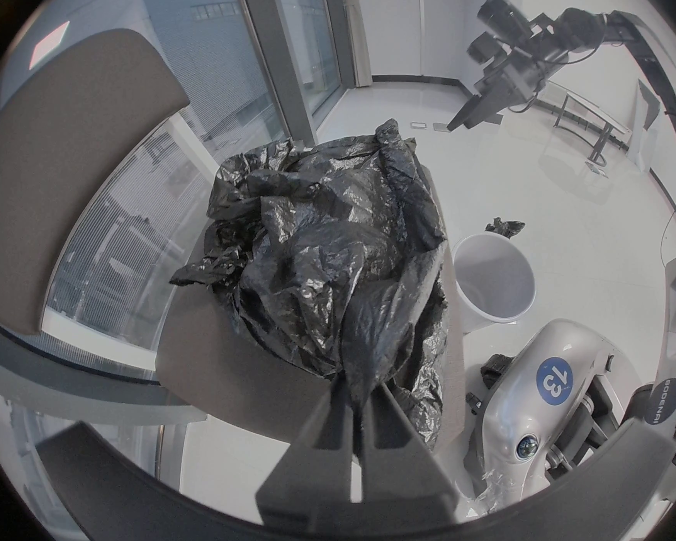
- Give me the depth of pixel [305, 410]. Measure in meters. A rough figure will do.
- Around 0.15 m
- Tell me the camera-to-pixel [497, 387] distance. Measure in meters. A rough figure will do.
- Around 0.29 m
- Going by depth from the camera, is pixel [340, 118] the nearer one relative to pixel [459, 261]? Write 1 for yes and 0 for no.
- 0
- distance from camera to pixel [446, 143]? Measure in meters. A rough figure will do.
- Around 1.00 m
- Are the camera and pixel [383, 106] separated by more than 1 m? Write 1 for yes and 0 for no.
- 1
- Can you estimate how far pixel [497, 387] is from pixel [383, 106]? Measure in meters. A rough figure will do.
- Around 2.01 m
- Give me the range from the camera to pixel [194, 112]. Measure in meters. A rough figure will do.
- Around 0.53 m
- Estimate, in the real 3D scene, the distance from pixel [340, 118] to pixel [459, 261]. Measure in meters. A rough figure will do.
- Around 1.54 m
